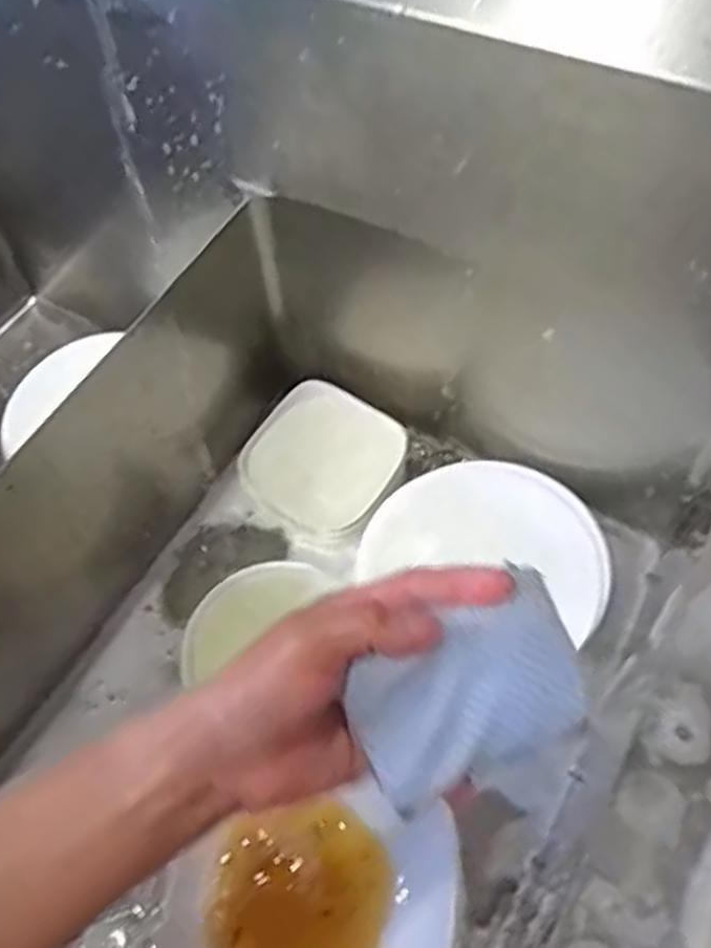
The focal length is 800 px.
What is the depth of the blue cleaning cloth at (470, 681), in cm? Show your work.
Opposite edges: (370, 768), (577, 659)
Actual size ~ 9.8 cm
Size in the image = sqrt((577 - 370)**2 + (768 - 659)**2) = 234 px
Distance = focal length * actual size / size in the image = 800 * 9.8 / 234 = 33.5 cm
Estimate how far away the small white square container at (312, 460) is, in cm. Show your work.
Opposite edges: (374, 407), (280, 527)
Actual size ~ 16.2 cm
Size in the image = sqrt((374 - 280)**2 + (527 - 407)**2) = 152 px
Distance = focal length * actual size / size in the image = 800 * 16.2 / 152 = 85.3 cm
